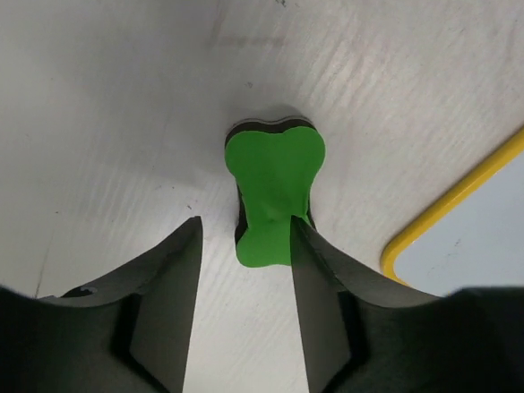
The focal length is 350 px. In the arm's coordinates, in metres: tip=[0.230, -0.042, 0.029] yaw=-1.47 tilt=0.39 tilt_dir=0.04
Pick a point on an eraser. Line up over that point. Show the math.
Eraser: at (274, 183)
Spot straight below the gripper: (242, 217)
Error right in the picture ≈ 0.013 m
Error up in the picture ≈ 0.019 m
Picture right, in the arm's axes = (cos(yaw), sin(yaw)) = (cos(-1.47), sin(-1.47)) = (0.101, -0.995)
Picture up, in the arm's axes = (-sin(yaw), cos(yaw)) = (0.995, 0.101)
Move = error right * picture right + error up * picture up = 0.013 * (0.101, -0.995) + 0.019 * (0.995, 0.101) = (0.020, -0.011) m
New position = tip + move = (0.230, -0.042) + (0.020, -0.011) = (0.250, -0.053) m
Length of the move = sqrt(0.020^2 + (-0.011)^2) = 0.023 m
Lined up to begin with (within 0.02 m)? 0.023 >= 0.02, so no
